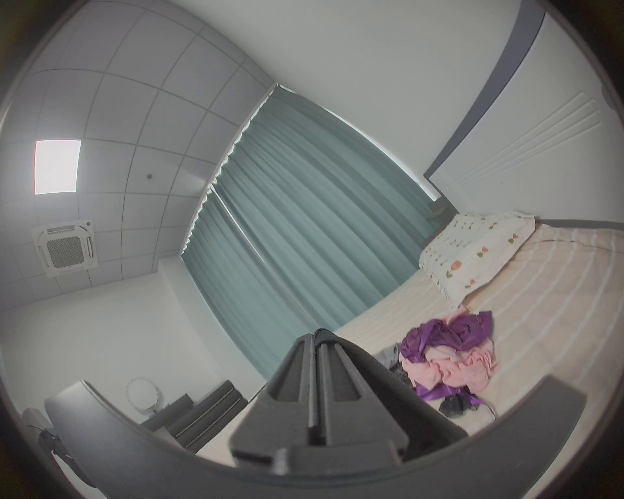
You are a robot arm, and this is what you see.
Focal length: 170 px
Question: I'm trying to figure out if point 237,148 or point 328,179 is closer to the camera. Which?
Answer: Point 328,179, by the look of it.

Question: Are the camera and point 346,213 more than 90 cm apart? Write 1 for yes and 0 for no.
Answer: 1

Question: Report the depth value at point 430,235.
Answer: Somewhere near 128 cm.

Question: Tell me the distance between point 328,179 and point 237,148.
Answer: That's roughly 138 cm.

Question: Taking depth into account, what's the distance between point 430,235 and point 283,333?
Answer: Best guess: 199 cm.

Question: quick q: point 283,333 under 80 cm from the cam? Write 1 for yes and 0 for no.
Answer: 0

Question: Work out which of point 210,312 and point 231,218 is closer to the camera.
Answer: Should be point 231,218.

